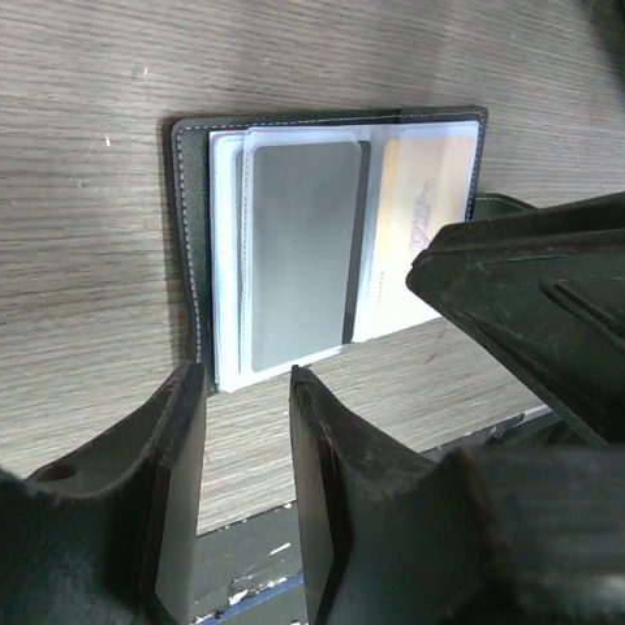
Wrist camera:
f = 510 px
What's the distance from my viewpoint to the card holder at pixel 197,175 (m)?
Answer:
About 0.167 metres from the camera.
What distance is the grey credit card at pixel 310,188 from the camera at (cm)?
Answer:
It's roughly 18.7 centimetres from the lens.
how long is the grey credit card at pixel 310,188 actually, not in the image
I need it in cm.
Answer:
8.5 centimetres, roughly.
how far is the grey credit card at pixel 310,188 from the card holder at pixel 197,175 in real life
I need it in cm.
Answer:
roughly 4.4 centimetres
